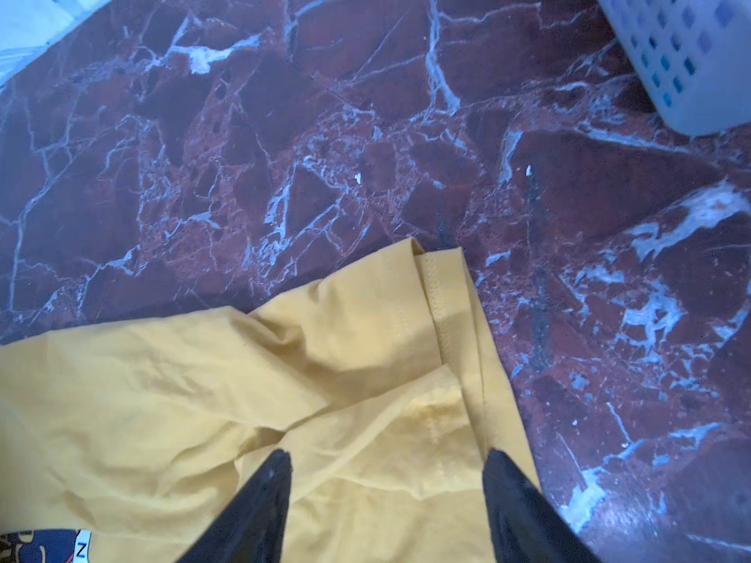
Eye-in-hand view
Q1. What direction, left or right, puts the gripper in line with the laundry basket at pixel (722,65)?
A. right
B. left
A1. A. right

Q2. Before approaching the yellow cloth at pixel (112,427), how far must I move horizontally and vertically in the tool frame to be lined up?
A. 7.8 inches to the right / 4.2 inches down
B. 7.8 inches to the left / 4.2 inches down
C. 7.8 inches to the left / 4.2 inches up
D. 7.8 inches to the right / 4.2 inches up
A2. B. 7.8 inches to the left / 4.2 inches down

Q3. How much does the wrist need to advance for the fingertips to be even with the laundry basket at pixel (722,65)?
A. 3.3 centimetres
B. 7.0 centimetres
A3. B. 7.0 centimetres

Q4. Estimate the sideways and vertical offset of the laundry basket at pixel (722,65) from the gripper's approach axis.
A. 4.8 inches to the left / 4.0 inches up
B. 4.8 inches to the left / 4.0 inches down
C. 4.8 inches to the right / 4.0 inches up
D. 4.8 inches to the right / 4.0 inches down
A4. C. 4.8 inches to the right / 4.0 inches up

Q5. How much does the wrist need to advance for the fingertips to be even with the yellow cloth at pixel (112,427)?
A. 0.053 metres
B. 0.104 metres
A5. B. 0.104 metres

